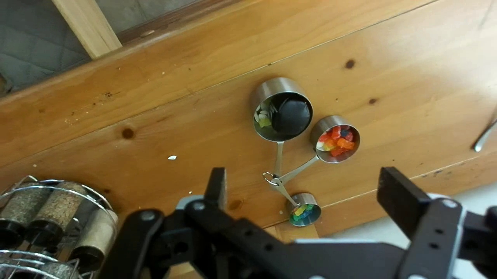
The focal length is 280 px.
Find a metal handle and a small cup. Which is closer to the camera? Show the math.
Metal handle: pixel (478, 145), depth ≈ 50.6 cm
Small cup: pixel (280, 85), depth ≈ 37.7 cm
Depths: 37.7 < 50.6
Closer to the camera: small cup
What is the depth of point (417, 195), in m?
0.127
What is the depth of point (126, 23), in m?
1.135
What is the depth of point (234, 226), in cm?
9.4
